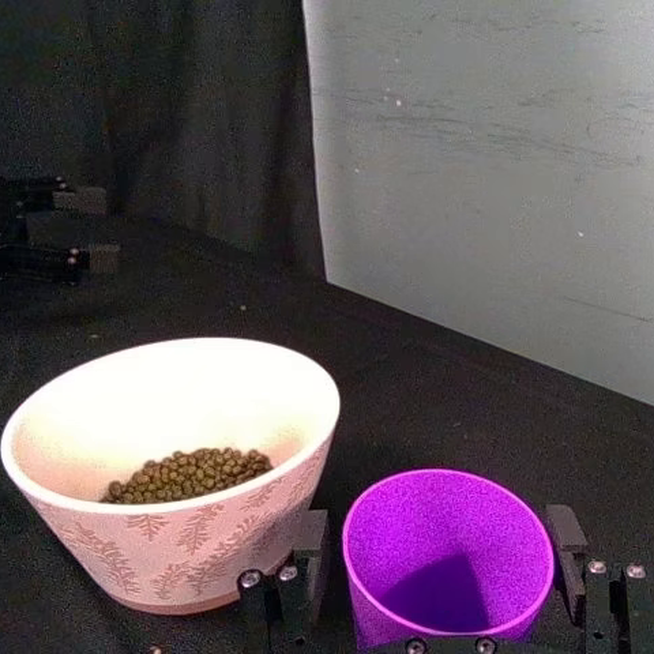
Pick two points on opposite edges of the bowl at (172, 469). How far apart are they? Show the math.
Physical size ≈ 12.8 cm
Edges: (69, 549), (309, 358)
Size in the image = √((309 − 69)² + (549 − 358)²) = 307 px
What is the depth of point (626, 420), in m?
0.377
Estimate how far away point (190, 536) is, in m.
0.184
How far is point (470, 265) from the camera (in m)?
0.829
